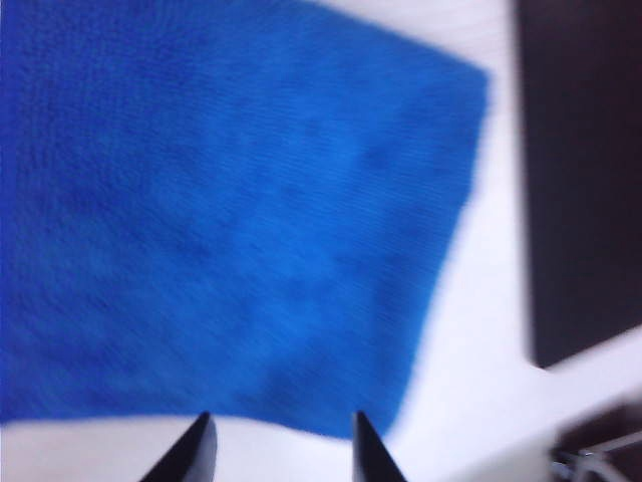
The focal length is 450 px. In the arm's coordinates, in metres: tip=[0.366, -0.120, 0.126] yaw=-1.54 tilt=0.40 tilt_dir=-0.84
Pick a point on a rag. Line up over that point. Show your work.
Rag: at (231, 200)
Spot straight below the gripper: (239, 276)
Error right in the picture ~ -0.002 m
Error up in the picture ~ 0.029 m
Picture right, in the arm's axes = (cos(yaw), sin(yaw)) = (cos(-1.54), sin(-1.54)) = (0.031, -1.000)
Picture up, in the arm's axes = (-sin(yaw), cos(yaw)) = (1.000, 0.031)
Move = error right * picture right + error up * picture up = -0.002 * (0.031, -1.000) + 0.029 * (1.000, 0.031) = (0.029, 0.003) m
New position = tip + move = (0.366, -0.120) + (0.029, 0.003) = (0.395, -0.117) m
Distance to move = sqrt(0.029**2 + 0.003**2) = 0.029 m
Already lined up (within 0.02 m)? 0.029 >= 0.02, so no
